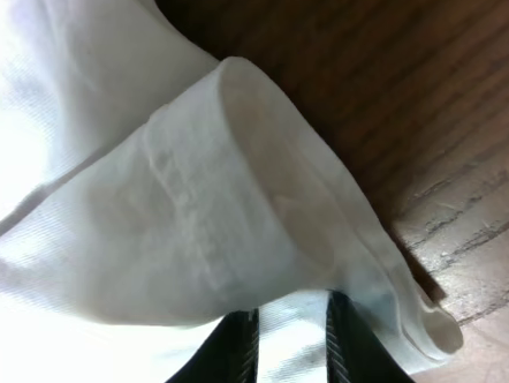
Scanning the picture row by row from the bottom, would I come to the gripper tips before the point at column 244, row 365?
no

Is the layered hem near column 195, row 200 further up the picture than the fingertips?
yes

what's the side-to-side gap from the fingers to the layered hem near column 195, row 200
left 2.2 cm

